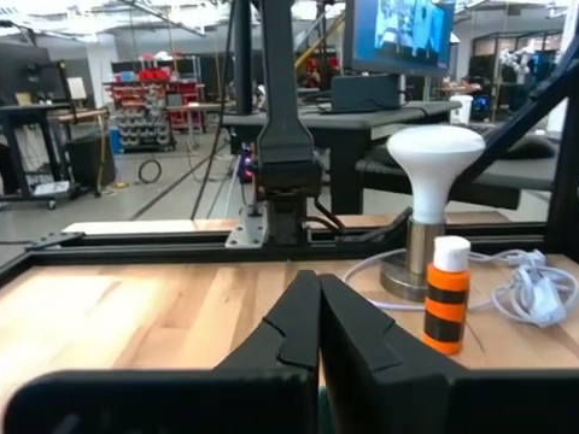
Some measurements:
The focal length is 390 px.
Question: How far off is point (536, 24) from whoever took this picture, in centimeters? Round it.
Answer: Looks like 437 cm.

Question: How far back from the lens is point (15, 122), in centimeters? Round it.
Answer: It's roughly 349 cm from the lens.

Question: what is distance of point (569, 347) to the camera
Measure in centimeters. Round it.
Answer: Maybe 34 cm.

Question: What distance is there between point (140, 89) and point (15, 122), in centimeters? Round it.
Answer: The distance is about 153 cm.

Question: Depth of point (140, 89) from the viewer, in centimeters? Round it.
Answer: The depth is 467 cm.

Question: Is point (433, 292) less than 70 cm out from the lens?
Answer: Yes.

